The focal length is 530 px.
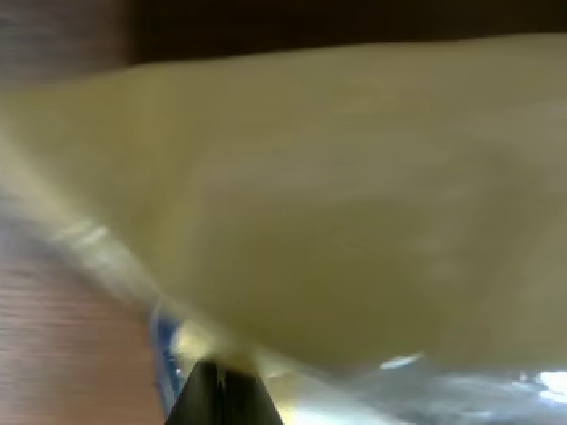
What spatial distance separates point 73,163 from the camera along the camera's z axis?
73mm

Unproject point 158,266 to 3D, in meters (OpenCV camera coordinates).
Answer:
(-0.021, 0.009, 0.085)

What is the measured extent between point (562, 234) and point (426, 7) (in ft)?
0.14

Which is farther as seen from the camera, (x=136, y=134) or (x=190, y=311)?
(x=190, y=311)

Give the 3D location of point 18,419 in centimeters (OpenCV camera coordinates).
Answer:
(-6.3, 4.9, 11.9)

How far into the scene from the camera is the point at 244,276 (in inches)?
3.42

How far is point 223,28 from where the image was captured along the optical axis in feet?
0.20

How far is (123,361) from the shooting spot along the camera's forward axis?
10.5cm

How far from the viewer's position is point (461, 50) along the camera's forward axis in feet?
0.22

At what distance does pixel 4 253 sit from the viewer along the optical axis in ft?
0.27

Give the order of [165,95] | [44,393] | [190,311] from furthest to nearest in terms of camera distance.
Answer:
[44,393] → [190,311] → [165,95]

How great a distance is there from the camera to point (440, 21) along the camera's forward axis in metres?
0.06

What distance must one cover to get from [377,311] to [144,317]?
0.04m

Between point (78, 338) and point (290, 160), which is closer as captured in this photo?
point (290, 160)

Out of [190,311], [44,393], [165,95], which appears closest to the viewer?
[165,95]

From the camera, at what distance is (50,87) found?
6.5 centimetres

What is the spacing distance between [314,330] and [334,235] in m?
0.02

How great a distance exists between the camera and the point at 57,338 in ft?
0.33

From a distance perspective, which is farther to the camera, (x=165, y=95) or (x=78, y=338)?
(x=78, y=338)

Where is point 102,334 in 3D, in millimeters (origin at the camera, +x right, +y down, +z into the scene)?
(-35, 24, 99)

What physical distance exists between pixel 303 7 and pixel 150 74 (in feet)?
0.07

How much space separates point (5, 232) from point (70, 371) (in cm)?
4.0

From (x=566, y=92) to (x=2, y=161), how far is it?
0.254 ft
